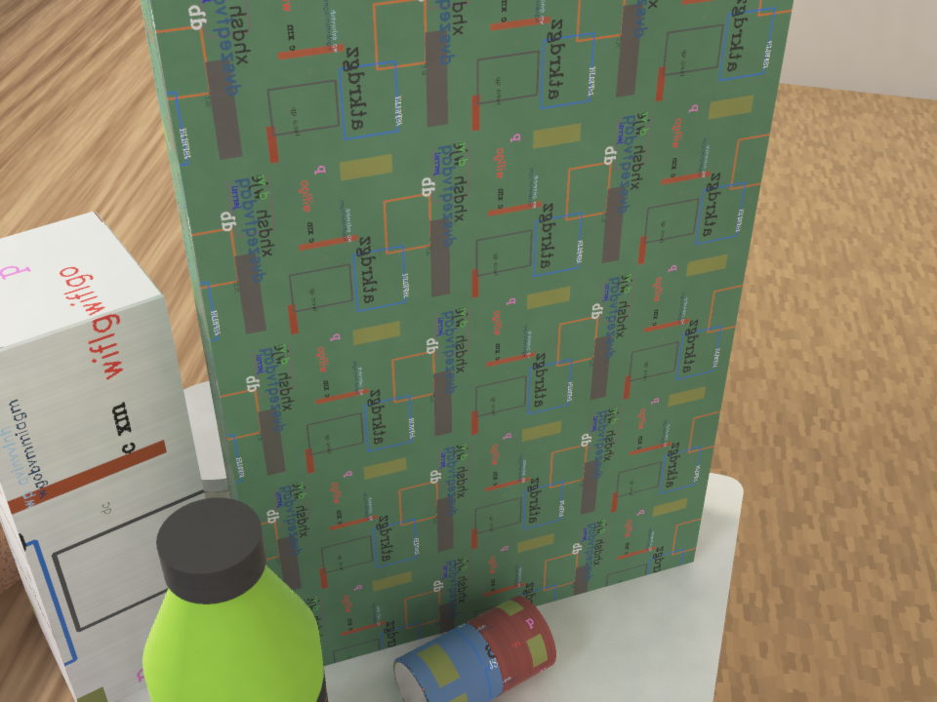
depth of the battery at pixel (478, 656)
Report lengths in millimetres. A rough figure will do.
Maybe 460 millimeters.
How far away from the viewer does the point at (890, 357) sit? Report lengths in millimetres. A rough figure will do.
2017 millimeters or so.
Distance of the point at (552, 654) from the lens? Report lengths in millimetres. A rough figure will do.
The camera is 475 millimeters from the point at (552, 654).
